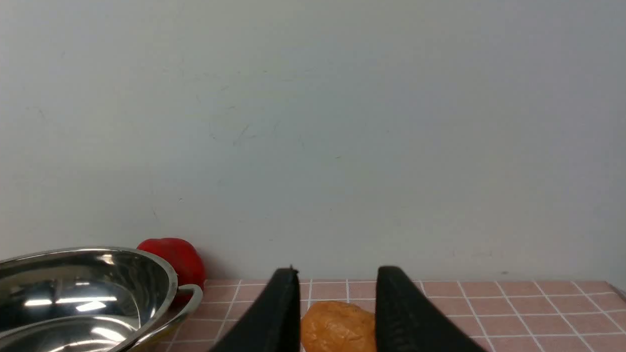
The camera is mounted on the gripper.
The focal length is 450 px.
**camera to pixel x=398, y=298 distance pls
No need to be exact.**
Around 4 in

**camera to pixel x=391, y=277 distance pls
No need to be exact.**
Around 4 in

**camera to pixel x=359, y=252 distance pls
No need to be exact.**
Around 24 in

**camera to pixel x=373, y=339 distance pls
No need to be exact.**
Around 16 in

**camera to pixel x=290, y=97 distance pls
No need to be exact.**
Around 22 in

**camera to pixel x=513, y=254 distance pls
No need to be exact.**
Around 23 in

